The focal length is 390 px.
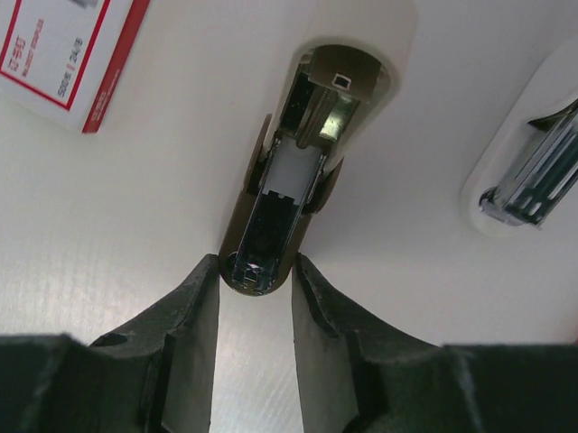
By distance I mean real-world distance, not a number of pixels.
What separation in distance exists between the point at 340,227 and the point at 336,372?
0.316 ft

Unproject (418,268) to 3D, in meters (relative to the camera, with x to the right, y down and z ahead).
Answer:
(0.051, 0.021, 0.158)

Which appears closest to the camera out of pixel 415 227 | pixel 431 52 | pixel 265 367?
pixel 431 52

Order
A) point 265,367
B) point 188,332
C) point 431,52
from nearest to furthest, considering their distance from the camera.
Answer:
point 188,332 → point 431,52 → point 265,367

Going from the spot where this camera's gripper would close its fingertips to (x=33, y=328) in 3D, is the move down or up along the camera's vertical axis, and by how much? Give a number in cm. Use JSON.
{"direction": "down", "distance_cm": 3.3}

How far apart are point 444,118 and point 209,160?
8.4cm

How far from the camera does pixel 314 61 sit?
3.47 inches

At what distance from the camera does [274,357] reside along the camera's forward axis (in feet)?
0.56

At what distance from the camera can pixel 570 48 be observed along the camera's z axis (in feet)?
0.40

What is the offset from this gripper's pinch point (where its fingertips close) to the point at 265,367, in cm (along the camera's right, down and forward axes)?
(0.2, 5.0, 2.4)

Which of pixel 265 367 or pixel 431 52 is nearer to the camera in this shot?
pixel 431 52

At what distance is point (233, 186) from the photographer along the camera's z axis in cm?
14.5

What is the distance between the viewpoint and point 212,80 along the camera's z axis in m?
0.13

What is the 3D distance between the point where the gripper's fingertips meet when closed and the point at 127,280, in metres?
0.06

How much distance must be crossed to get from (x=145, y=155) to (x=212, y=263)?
49mm

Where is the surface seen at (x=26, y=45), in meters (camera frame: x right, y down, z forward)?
(-0.083, -0.054, 0.116)

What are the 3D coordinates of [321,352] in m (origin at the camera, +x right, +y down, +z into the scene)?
(0.006, 0.025, 0.072)

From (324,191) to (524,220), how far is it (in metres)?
0.07

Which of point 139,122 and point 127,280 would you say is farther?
point 127,280

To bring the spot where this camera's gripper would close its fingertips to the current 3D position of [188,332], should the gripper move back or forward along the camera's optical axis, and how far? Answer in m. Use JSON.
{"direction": "back", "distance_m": 0.073}

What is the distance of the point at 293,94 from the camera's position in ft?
0.34

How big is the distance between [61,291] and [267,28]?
13.5 centimetres

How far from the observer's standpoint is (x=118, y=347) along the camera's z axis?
0.06m

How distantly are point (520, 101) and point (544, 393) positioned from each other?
0.13 m

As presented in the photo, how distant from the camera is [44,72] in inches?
4.68

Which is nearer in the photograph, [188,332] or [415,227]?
[188,332]

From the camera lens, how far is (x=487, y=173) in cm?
14.0
